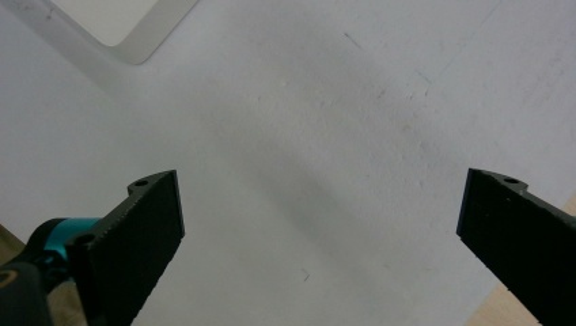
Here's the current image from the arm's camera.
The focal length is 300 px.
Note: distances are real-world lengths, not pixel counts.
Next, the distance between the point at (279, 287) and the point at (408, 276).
~0.084 m

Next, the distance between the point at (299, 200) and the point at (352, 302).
~0.074 m

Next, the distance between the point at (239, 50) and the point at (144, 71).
~0.062 m

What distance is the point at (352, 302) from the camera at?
~0.190 m

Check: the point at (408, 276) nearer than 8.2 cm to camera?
nope

